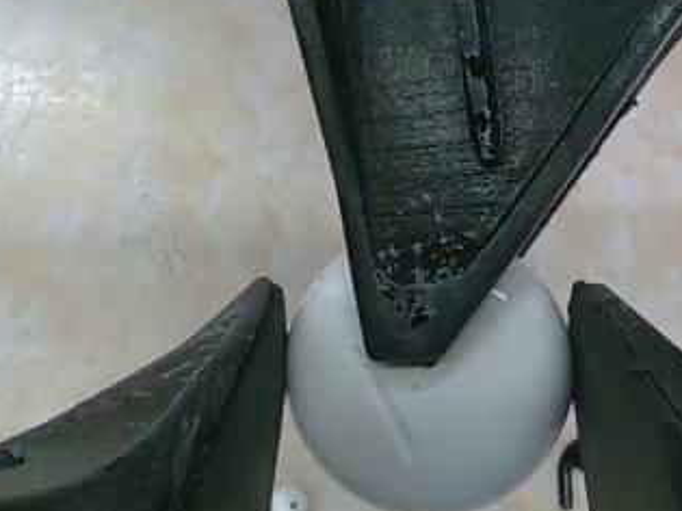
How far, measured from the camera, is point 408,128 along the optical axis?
12.3 centimetres

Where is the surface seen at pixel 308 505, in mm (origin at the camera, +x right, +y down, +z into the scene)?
(-12, 99, 352)

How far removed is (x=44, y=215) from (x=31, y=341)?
4.9 cm

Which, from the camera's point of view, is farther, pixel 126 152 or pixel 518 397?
pixel 126 152

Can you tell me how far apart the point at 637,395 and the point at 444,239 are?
0.038 meters

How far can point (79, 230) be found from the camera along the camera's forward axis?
1.162 ft

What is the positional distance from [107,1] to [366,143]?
0.957 ft

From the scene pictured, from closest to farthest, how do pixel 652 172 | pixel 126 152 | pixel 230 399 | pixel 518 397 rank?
pixel 230 399 < pixel 518 397 < pixel 126 152 < pixel 652 172

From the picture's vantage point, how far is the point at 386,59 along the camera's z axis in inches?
4.79

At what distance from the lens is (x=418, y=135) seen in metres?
0.123

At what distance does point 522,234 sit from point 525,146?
0.043 feet

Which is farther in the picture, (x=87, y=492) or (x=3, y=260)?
(x=3, y=260)

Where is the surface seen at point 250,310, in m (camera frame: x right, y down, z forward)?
(-0.013, 0.008, 0.131)

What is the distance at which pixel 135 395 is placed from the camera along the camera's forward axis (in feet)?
0.326

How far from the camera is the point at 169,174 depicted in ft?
1.211

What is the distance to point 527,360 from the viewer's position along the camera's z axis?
0.134 metres

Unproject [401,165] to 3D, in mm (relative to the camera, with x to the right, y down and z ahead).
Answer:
(9, -13, 125)

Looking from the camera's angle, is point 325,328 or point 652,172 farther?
point 652,172

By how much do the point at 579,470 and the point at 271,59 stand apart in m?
0.236

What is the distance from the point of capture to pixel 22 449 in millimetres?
85

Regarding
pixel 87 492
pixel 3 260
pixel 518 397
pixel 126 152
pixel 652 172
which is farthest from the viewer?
pixel 652 172

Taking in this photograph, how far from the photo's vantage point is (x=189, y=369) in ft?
0.347

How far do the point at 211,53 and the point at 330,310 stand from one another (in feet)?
0.893
